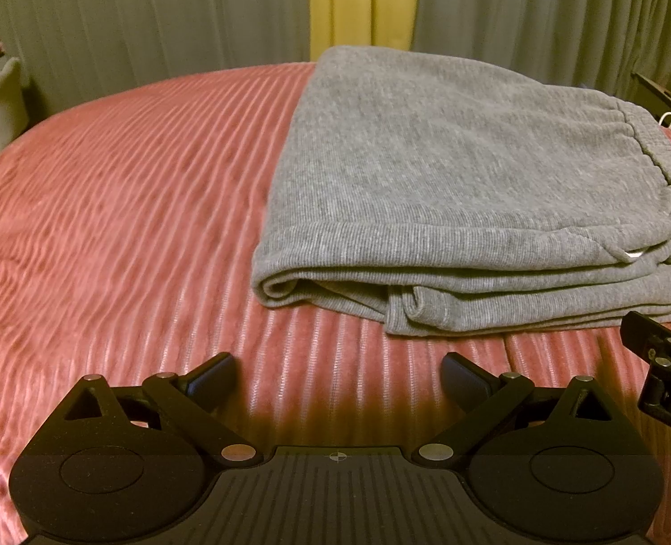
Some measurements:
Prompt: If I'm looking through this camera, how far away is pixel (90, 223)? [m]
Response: 0.205 m.

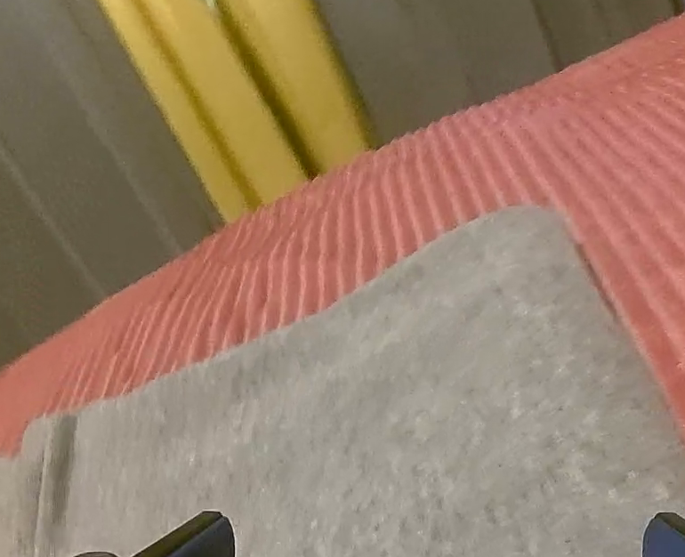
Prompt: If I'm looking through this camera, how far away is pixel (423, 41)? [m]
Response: 1.169 m.

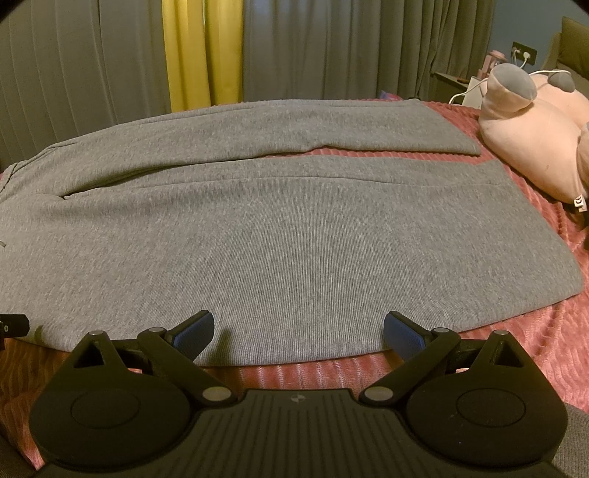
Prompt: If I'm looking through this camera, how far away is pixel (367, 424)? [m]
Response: 0.046 m.

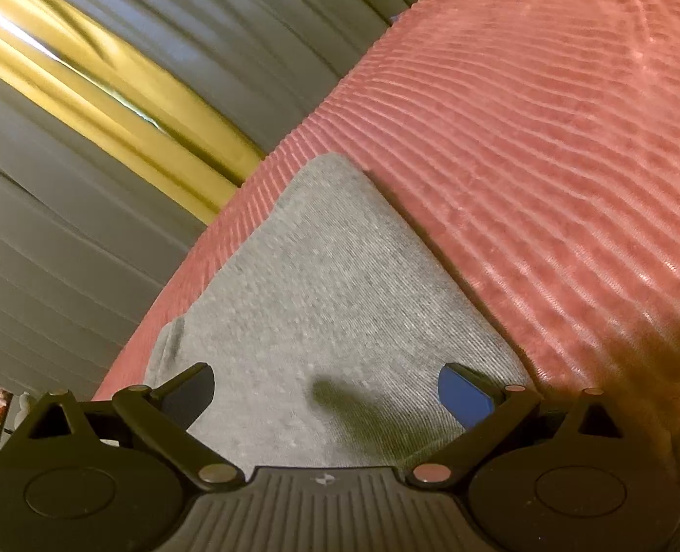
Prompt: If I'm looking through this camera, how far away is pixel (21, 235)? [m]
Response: 0.986 m.

